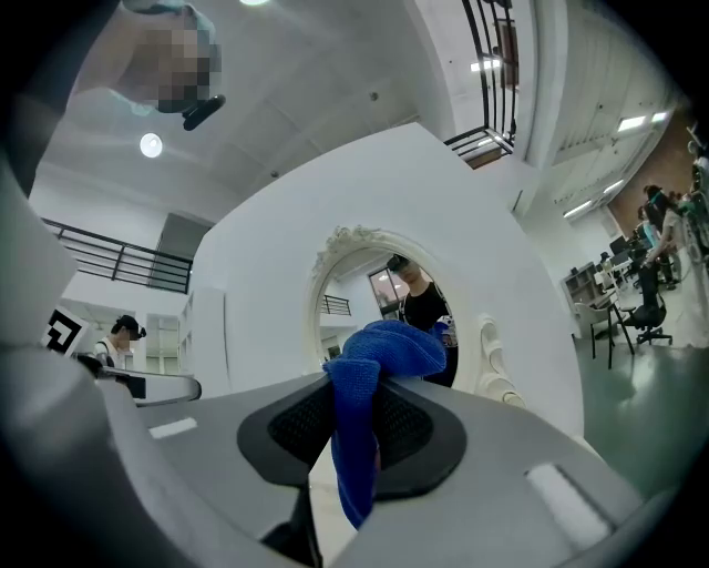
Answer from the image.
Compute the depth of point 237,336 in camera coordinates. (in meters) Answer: 0.97 meters
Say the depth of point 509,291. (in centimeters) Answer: 33 centimeters
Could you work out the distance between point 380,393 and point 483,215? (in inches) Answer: 21 inches
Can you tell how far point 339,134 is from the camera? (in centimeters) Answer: 317 centimeters
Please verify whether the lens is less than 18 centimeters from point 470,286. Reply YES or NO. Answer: NO
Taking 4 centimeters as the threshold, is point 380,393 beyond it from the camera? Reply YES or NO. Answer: YES
